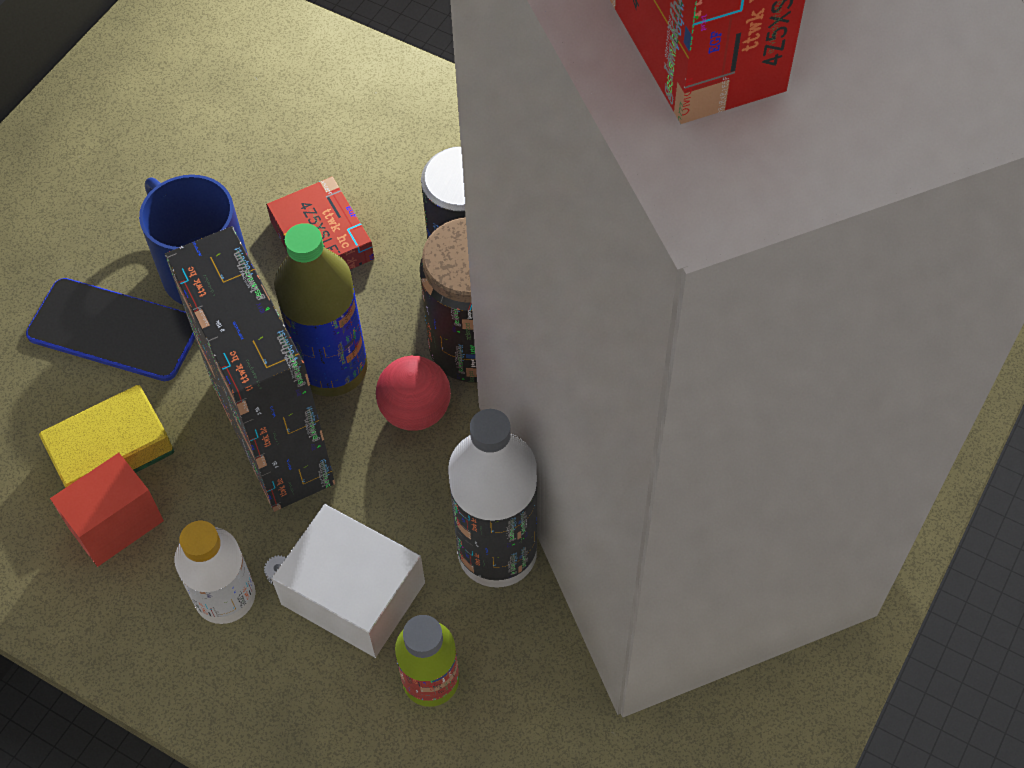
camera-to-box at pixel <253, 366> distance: 116 centimetres.
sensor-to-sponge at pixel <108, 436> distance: 133 centimetres.
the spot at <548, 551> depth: 128 centimetres.
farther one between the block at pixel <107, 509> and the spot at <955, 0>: The block at pixel <107, 509>.
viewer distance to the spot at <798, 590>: 113 centimetres.
